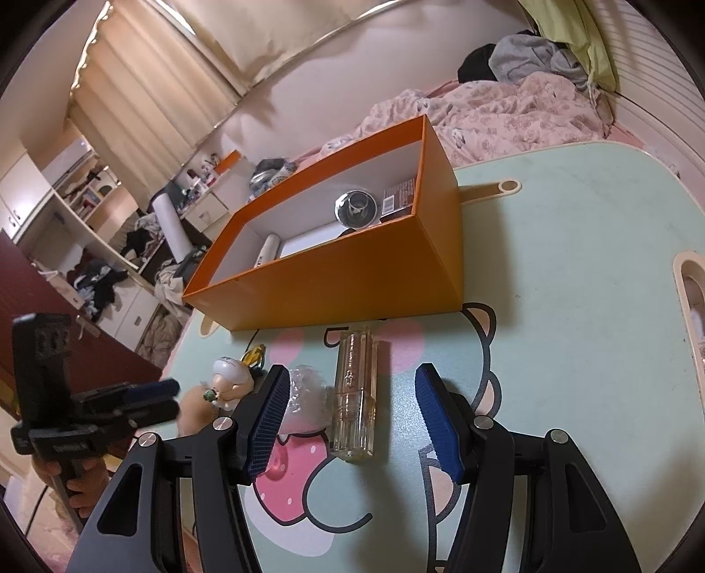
[INFO] the orange box near (x=353, y=278) or the rumpled pink quilt near (x=507, y=119) in front: the orange box
[INFO] farther-by the spot at (x=313, y=120) vs the spot at (x=443, y=388): 120 centimetres
[INFO] lens-to-spot at (x=234, y=93) distance: 107 centimetres
[INFO] measured depth of the desk near (x=573, y=309): 10 centimetres
[INFO] the spot at (x=149, y=336) depth value: 164 centimetres
[INFO] sensor-to-spot at (x=398, y=185) distance: 20 centimetres
